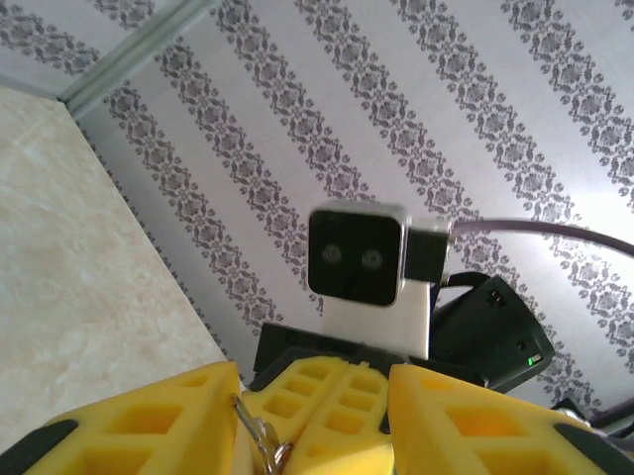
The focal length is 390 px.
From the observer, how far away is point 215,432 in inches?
2.87

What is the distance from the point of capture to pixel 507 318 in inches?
8.60

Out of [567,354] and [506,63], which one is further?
[567,354]

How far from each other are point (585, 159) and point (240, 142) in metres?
0.595

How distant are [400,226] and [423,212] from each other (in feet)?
1.820

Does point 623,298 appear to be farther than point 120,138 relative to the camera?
No

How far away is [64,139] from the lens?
641 mm

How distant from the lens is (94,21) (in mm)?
630

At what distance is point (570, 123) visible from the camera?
0.636 meters

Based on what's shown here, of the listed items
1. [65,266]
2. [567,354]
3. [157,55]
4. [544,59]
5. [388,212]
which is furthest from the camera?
[157,55]

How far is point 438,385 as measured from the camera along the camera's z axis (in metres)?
0.079

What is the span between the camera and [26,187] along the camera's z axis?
0.505m

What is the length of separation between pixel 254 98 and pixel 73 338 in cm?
48.9

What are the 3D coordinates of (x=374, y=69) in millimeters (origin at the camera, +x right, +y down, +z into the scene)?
(112, -297, 674)

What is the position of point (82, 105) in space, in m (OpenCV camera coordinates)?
(-0.440, -0.262, 0.745)

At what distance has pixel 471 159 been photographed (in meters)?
0.666

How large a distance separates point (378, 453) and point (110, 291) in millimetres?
520
